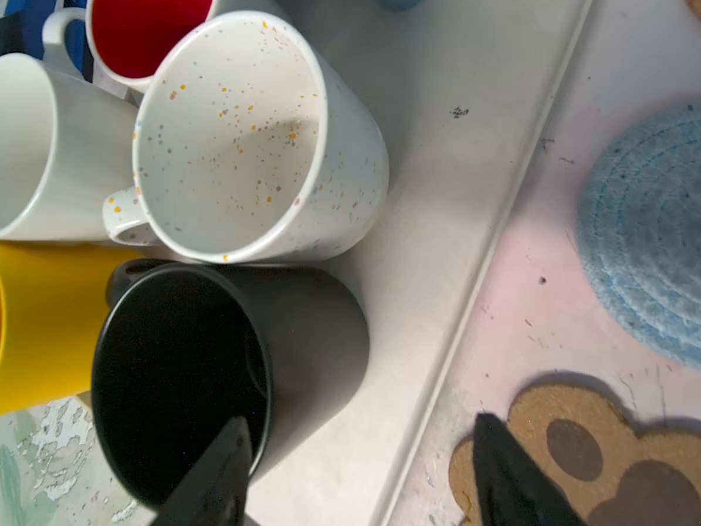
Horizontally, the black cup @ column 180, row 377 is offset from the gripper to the left.
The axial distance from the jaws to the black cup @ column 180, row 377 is 2.8 inches.
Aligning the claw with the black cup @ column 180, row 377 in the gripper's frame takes 3.2 inches left and 2.4 inches down.
